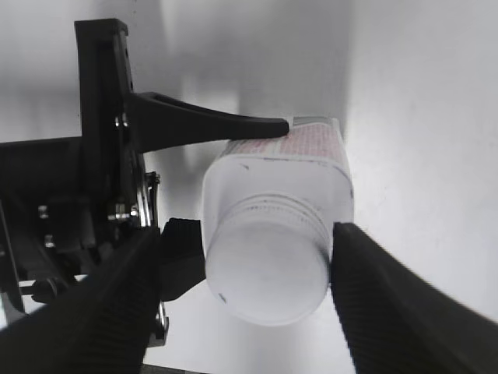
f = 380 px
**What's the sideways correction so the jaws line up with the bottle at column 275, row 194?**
1.0 cm right

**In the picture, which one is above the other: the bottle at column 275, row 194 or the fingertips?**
The bottle at column 275, row 194

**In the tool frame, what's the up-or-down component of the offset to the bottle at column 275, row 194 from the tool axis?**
1.3 cm up

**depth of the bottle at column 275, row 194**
About 13.0 cm

